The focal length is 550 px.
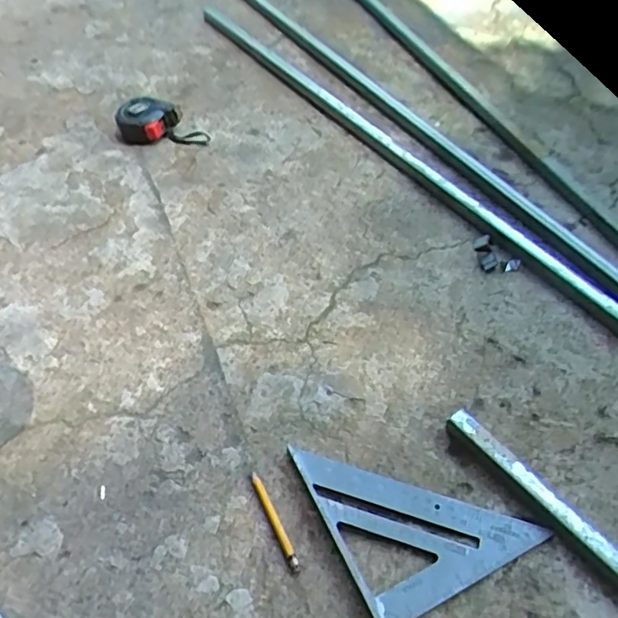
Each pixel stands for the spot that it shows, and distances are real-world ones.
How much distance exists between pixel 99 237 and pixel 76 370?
0.209 m

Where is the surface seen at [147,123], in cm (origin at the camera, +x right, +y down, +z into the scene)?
(-24.7, -28.5, 85.1)

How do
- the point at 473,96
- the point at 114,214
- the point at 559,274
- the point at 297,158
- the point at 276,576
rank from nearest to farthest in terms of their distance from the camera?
the point at 276,576, the point at 559,274, the point at 114,214, the point at 297,158, the point at 473,96

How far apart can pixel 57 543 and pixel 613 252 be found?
2.353ft

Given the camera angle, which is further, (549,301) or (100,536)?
(549,301)

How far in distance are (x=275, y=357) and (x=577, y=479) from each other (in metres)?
0.328

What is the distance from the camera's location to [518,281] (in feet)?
2.263

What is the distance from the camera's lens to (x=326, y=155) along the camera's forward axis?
2.828ft

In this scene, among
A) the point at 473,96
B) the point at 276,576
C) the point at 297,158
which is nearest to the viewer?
the point at 276,576

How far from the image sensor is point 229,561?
0.482 metres

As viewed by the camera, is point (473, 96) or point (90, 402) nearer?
point (90, 402)

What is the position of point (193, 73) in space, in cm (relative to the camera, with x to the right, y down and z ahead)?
(-20.8, -42.4, 99.2)

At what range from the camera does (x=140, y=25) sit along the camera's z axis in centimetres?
111.8

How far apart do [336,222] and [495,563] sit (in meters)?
0.460

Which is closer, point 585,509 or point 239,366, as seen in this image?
point 585,509

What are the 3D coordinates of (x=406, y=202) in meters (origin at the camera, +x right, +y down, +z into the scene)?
(0.141, -0.154, 0.792)

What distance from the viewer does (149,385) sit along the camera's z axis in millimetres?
594

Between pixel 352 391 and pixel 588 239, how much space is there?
15.78 inches

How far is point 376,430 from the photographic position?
561 mm

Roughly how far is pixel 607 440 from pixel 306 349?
324mm

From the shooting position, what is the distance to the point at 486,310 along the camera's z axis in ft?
2.165

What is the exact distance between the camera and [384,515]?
496 mm

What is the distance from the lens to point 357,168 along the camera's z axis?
823mm
